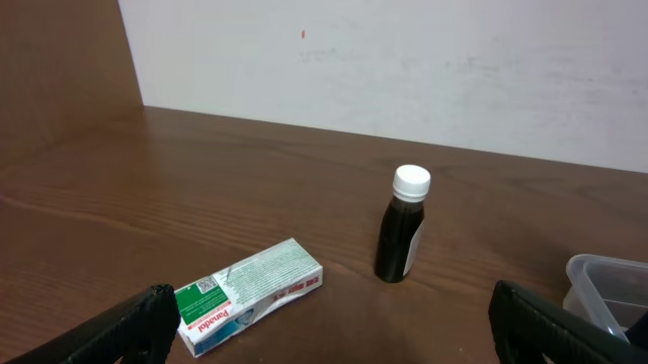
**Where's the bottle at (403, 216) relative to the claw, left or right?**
right

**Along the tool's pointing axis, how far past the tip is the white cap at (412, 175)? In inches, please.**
About 7.0 inches, forward only.

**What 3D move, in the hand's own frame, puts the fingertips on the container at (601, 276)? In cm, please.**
In the end effector's frame, the offset from the fingertips to the container at (601, 276) is 18.3 centimetres right, 7.8 centimetres down and 9.5 centimetres forward.

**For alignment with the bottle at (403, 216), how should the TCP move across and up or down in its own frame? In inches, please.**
Aligning the claw with the bottle at (403, 216) in the gripper's frame takes 2.6 inches right and 3.1 inches down.

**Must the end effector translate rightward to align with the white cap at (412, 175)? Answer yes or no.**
yes

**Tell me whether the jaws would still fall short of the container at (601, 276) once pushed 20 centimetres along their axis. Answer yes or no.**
no

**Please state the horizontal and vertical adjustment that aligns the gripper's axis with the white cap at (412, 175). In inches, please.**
The gripper should go 2.8 inches right and 1.7 inches down.

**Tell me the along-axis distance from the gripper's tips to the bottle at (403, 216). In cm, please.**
Approx. 17.1 centimetres.

